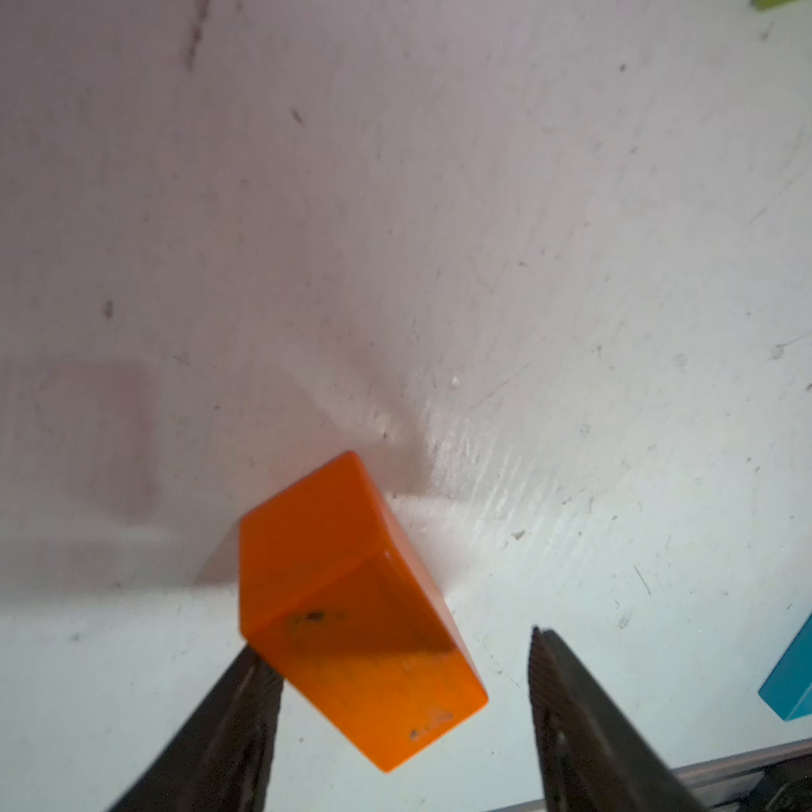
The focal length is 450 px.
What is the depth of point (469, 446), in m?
0.112
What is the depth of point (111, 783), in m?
0.119
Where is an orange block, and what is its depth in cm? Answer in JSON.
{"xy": [347, 621], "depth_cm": 8.1}
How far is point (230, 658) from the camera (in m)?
0.115
